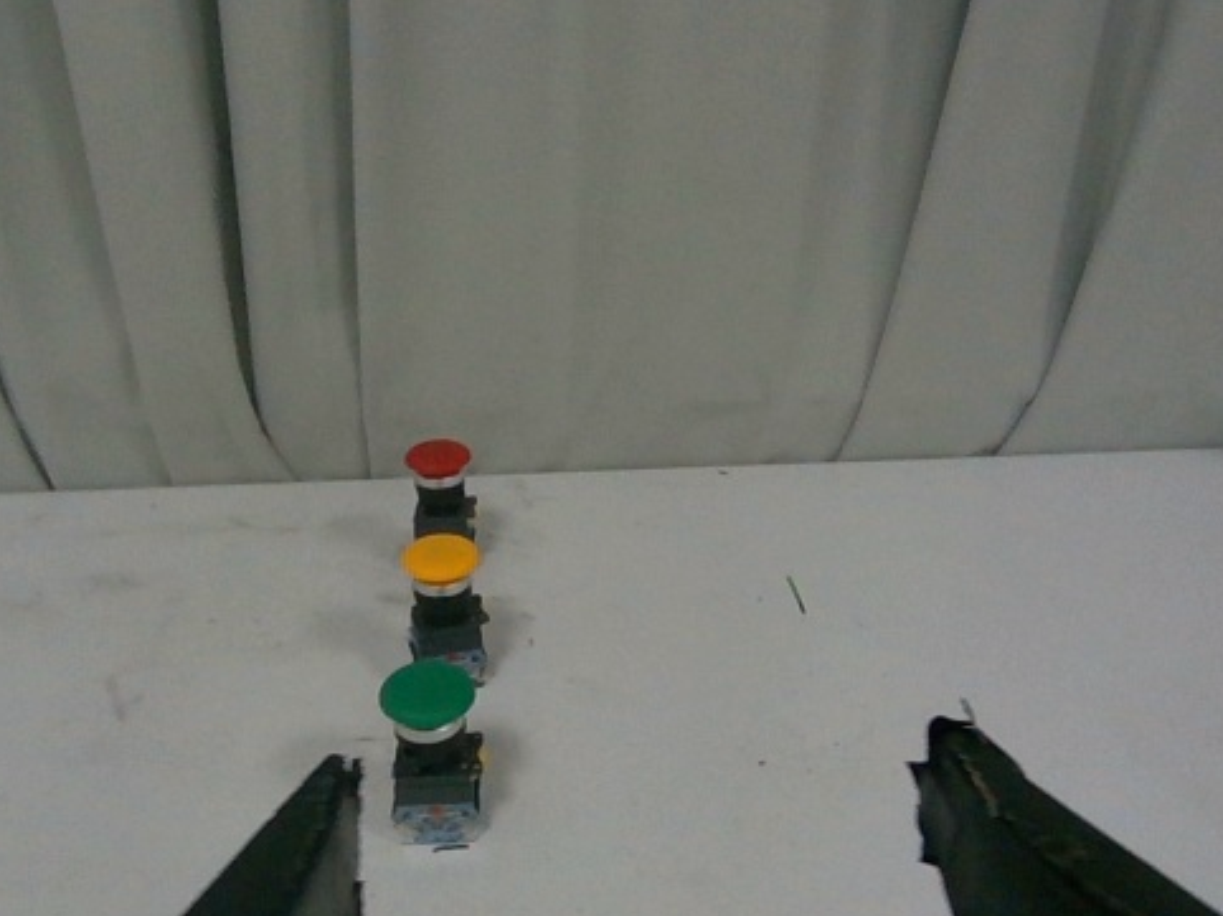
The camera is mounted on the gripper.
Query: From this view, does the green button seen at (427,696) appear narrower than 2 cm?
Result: no
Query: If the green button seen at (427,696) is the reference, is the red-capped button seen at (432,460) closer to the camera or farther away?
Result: farther
